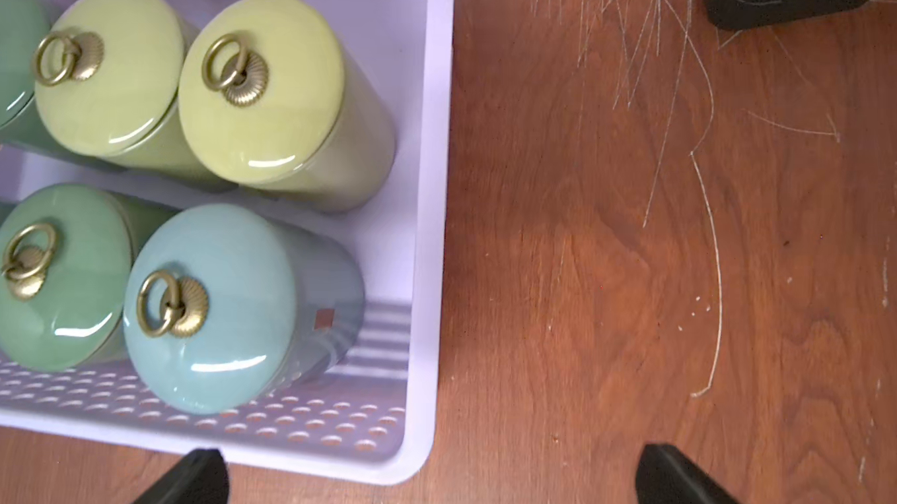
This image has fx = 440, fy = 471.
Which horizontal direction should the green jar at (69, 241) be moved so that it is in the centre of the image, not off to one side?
right
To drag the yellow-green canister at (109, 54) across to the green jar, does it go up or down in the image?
down
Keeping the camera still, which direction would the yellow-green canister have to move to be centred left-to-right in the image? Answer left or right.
right
